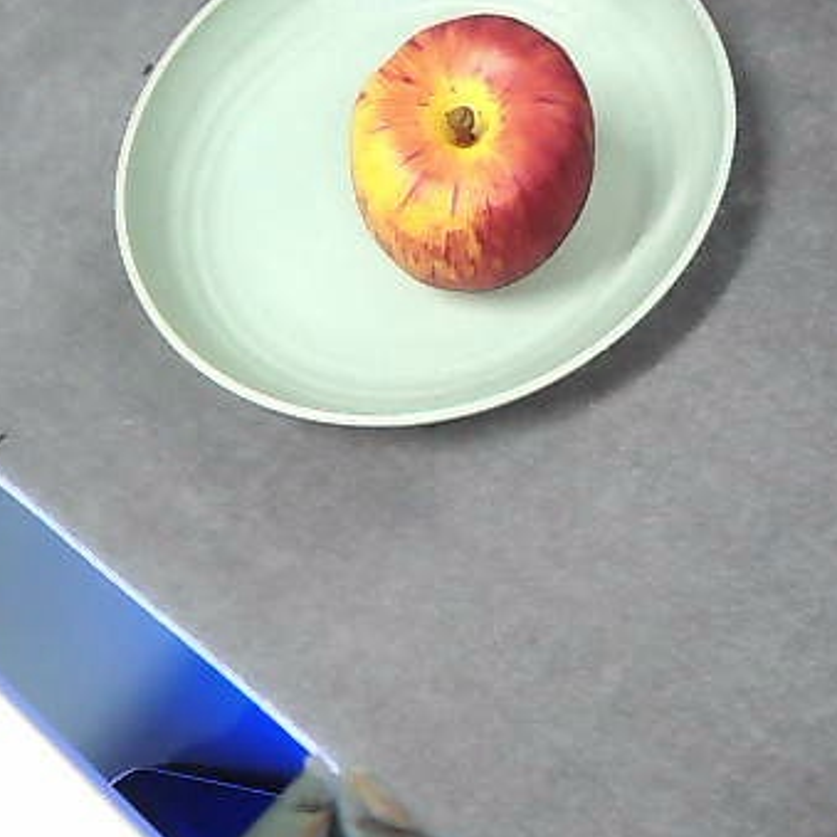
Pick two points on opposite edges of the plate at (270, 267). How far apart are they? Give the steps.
True size: about 19.4 cm
Edges: (117, 209), (717, 209)
Apparent size = 717 - 117 = 600 px
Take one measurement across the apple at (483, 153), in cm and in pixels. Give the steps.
True size: about 6.8 cm
Edges: (351, 153), (593, 153)
Apparent size = 593 - 351 = 242 px
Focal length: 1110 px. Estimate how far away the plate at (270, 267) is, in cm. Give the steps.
Depth = focal length * true size / apparent size = 1110 * 19.4 / 600 = 35.9 cm
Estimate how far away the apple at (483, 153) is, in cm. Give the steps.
Depth = focal length * true size / apparent size = 1110 * 6.8 / 242 = 31.2 cm
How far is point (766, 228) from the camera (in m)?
0.35
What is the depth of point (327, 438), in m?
0.36
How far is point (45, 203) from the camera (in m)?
0.42
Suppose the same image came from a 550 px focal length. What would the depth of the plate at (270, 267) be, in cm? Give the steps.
Depth = focal length * true size / apparent size = 550 * 19.4 / 600 = 17.8 cm
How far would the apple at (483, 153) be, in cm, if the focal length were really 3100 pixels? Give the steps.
Depth = focal length * true size / apparent size = 3100 * 6.8 / 242 = 87.1 cm
